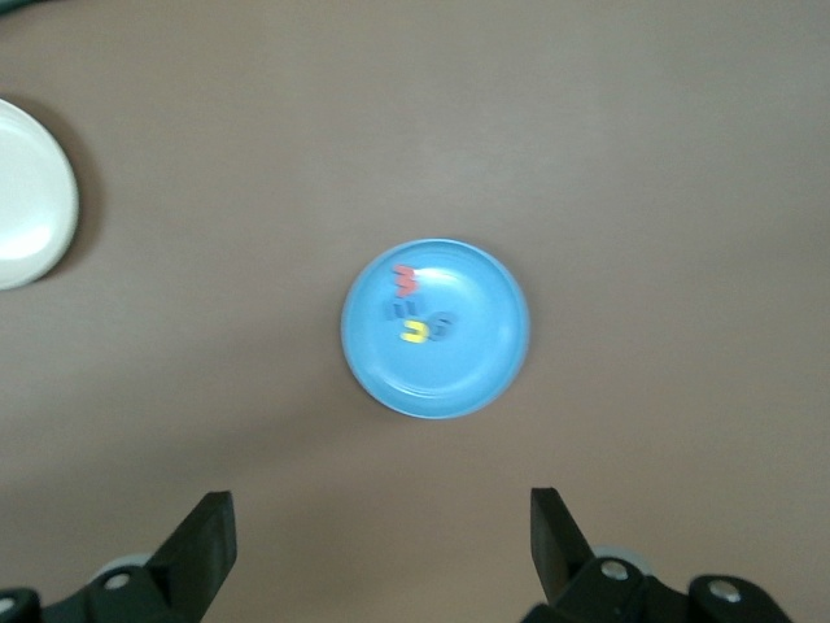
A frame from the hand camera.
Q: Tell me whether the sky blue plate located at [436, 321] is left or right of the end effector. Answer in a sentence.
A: Relative to the end effector, the sky blue plate located at [436, 321] falls on the right.
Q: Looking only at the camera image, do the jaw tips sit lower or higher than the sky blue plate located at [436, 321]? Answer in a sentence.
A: The jaw tips are lower in the camera image.
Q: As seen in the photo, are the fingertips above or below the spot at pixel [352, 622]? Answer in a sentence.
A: In the photo, the fingertips are above the spot at pixel [352, 622].
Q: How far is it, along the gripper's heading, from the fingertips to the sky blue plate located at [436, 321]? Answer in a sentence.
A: Along where the gripper points, the separation between its tips and the sky blue plate located at [436, 321] is 39.9 cm.
